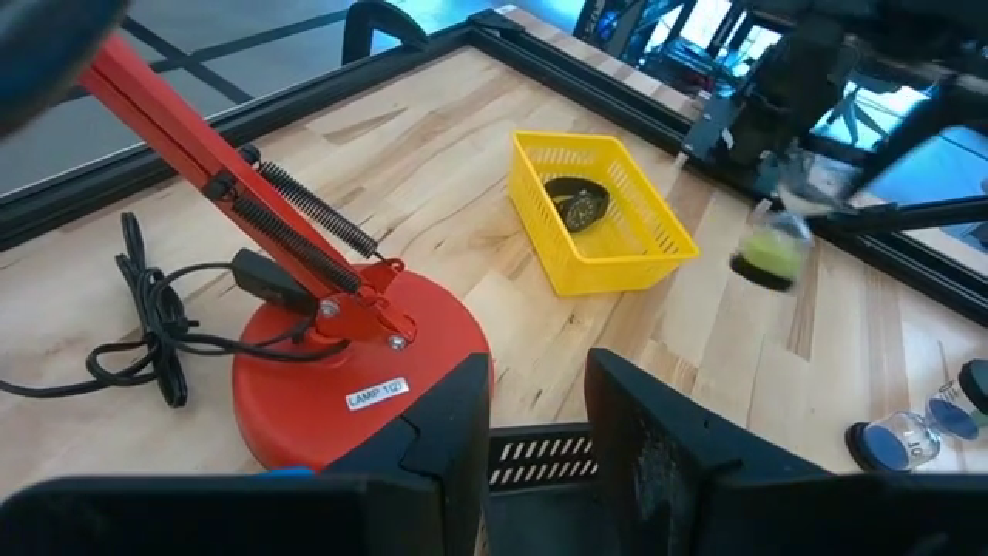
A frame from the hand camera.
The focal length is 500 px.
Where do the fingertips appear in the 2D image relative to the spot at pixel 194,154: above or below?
below
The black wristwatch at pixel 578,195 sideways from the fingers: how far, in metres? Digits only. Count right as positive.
0.057
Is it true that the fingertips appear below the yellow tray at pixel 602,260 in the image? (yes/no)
yes
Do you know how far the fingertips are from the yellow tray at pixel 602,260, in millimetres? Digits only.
254
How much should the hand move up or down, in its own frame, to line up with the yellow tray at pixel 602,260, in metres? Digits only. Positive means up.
-0.050
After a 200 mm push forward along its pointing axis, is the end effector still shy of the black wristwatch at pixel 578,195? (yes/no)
yes
